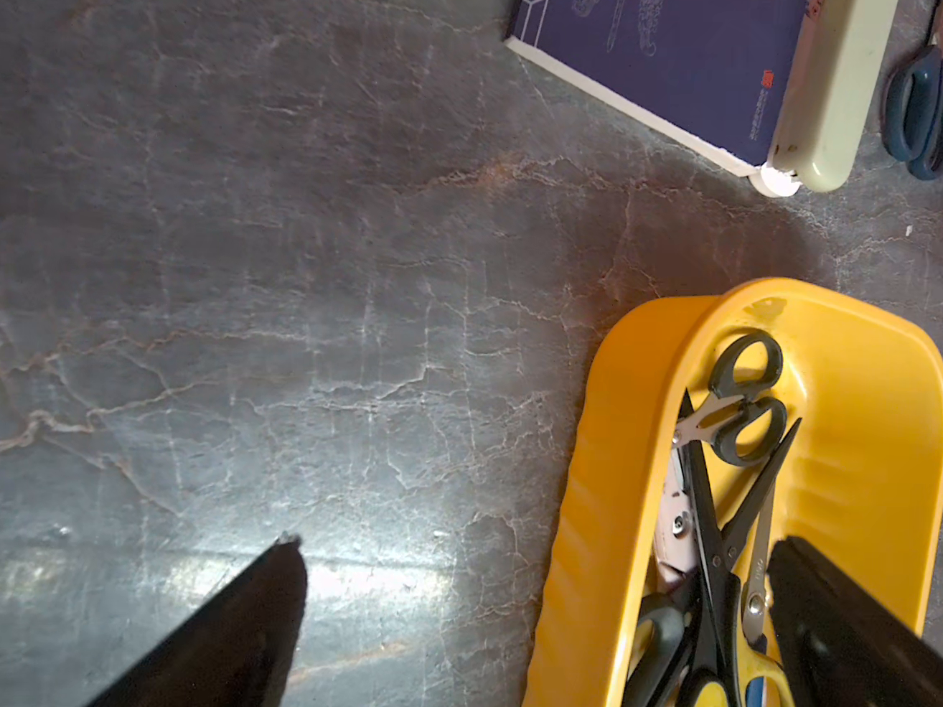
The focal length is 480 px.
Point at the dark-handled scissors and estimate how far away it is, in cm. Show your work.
Position in the image: (735, 405)
Edges: (720, 458), (762, 331)
Apparent size = √((762 - 720)² + (458 - 331)²) = 134 px
True size ≈ 6.1 cm
Depth = focal length × true size / apparent size = 480 × 6.1 / 134 = 21.9 cm
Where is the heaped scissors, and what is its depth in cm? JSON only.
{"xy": [922, 106], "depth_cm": 28.7}
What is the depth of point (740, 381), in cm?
23.8
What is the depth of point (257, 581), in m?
0.081
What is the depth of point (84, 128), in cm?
13.4
